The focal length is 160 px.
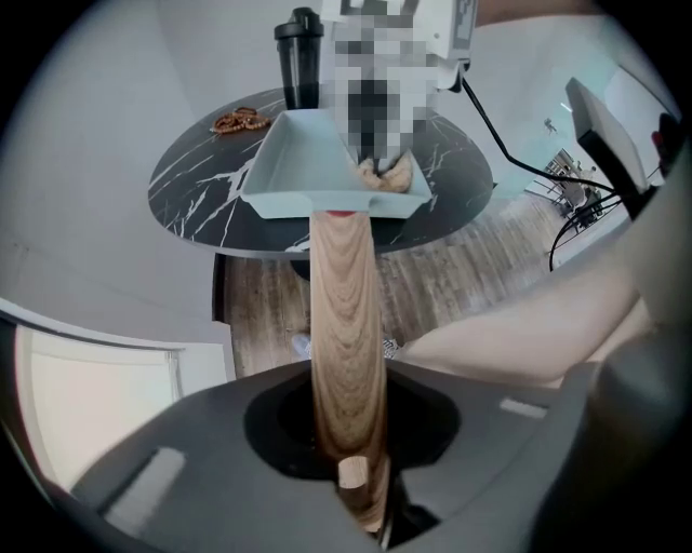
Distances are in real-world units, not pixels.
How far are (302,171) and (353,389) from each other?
0.21 meters

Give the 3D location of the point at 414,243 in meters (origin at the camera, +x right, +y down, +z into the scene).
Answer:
(0.068, -0.032, 0.153)

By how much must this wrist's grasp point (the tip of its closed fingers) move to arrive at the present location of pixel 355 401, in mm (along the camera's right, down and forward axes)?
(-4, 3, -47)

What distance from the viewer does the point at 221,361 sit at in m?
0.61

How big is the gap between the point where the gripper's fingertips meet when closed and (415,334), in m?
0.83

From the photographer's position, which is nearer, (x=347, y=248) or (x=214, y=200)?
(x=347, y=248)

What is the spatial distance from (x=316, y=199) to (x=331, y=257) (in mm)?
57

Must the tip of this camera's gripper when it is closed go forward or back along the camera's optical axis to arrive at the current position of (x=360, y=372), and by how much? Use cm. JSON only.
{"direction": "back", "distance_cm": 4.2}

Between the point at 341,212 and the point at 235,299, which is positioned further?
the point at 235,299

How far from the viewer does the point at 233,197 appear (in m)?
0.15

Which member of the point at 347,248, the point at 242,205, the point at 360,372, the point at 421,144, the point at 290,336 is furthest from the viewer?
the point at 290,336

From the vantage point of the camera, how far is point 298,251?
0.448 feet

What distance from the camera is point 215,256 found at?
31.02 inches

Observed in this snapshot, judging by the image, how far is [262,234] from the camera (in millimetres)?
140

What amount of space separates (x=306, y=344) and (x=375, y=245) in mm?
744

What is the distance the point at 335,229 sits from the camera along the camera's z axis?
0.344 feet

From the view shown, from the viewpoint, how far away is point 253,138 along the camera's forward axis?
0.20 m

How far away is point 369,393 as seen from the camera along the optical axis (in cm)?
6.5

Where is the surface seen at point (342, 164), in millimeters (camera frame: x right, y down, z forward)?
(-4, -137, 178)

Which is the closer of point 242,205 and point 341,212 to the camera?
point 341,212

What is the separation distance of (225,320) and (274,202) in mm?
916

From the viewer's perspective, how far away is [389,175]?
145 mm

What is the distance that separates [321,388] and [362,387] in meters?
0.02

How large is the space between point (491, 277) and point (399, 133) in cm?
133.4

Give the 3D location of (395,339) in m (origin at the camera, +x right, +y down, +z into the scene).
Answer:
(0.257, 0.331, 0.795)

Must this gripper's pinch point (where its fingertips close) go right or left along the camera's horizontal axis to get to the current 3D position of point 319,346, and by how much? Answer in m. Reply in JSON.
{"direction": "left", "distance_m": 0.020}

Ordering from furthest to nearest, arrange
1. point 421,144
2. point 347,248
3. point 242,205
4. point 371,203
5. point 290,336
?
1. point 290,336
2. point 421,144
3. point 242,205
4. point 371,203
5. point 347,248
